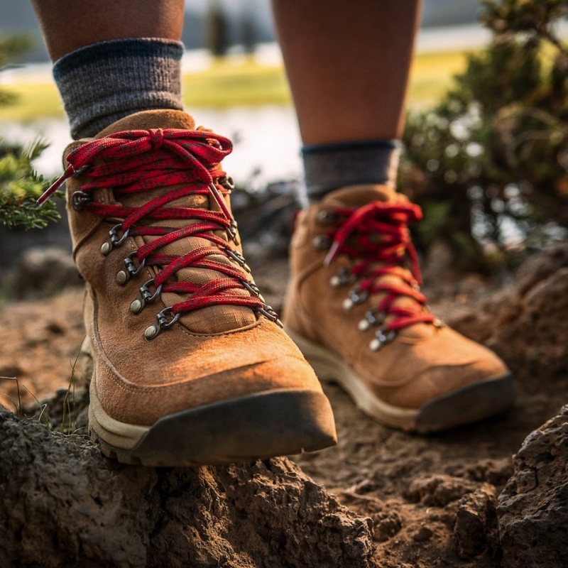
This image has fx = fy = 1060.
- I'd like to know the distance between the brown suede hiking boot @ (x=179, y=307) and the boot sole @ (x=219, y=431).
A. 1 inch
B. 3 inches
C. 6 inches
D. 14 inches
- B
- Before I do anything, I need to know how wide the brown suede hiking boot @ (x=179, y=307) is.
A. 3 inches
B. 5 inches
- A
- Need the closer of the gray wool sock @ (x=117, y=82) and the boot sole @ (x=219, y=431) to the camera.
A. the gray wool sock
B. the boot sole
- B
